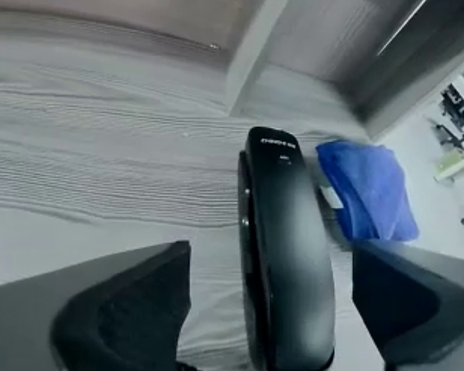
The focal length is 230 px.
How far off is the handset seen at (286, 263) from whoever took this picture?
~14.2cm.
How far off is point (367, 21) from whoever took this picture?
~24.9cm.
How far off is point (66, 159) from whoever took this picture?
~17.9cm.
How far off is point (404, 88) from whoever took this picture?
~26.2cm.
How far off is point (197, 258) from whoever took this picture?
~18.6cm.
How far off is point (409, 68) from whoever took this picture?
~24.9cm.
